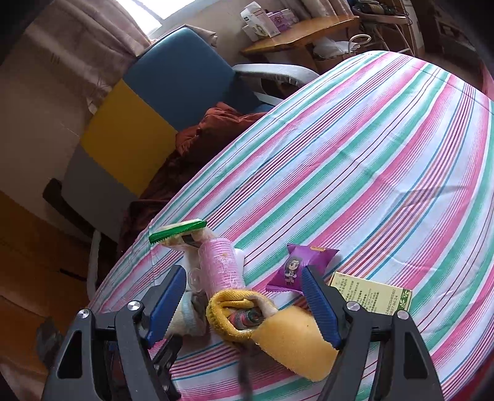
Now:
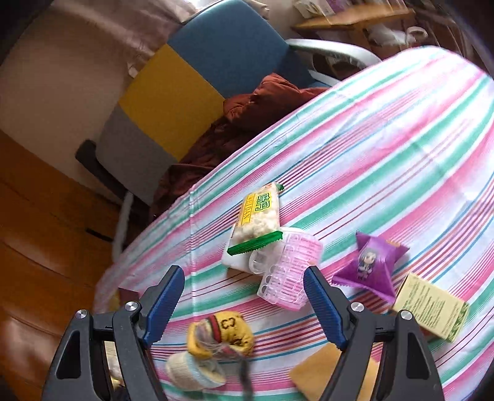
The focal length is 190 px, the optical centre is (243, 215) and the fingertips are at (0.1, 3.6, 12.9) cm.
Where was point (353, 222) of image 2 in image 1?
[284, 236]
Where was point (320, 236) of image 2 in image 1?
[256, 253]
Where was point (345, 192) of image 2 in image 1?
[276, 210]
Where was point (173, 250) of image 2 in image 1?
[139, 282]
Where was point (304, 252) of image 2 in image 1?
[237, 268]
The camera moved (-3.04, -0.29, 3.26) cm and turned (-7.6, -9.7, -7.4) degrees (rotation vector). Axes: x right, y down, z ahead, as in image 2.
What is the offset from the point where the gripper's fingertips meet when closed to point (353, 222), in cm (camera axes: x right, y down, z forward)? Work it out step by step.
Same point in image 1: (284, 236)
Lens distortion: too large to triangulate
Estimated depth ≈ 16.8 cm
Right of the camera ≈ 11.0 cm
Down from the camera ≈ 0.7 cm
From the fingertips = (right, down, depth) - fingertips = (11.0, 0.7, 16.8) - (0.1, 3.6, 12.9) = (10.9, -2.9, 3.9) cm
Between the fingers? no
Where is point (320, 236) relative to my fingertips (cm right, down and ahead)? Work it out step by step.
Same point in image 1: (256, 253)
Lens distortion: too large to triangulate
Estimated depth ≈ 18.6 cm
Right of the camera ≈ 8.0 cm
Down from the camera ≈ 2.1 cm
From the fingertips = (right, down, depth) - fingertips = (8.0, 2.1, 18.6) - (0.1, 3.6, 12.9) = (7.9, -1.5, 5.7) cm
Between the fingers? no
